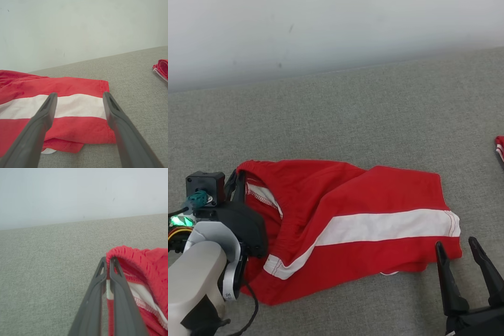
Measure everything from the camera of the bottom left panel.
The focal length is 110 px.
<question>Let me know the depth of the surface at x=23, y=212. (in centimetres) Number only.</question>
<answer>42.6</answer>
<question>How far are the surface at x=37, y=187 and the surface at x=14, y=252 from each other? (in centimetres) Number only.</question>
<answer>25.0</answer>
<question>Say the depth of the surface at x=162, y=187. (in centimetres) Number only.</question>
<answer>38.2</answer>
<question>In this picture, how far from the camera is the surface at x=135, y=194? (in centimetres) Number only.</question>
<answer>40.0</answer>
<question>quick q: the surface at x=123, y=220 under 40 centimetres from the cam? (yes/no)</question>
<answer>yes</answer>
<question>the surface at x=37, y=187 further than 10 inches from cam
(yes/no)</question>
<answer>yes</answer>
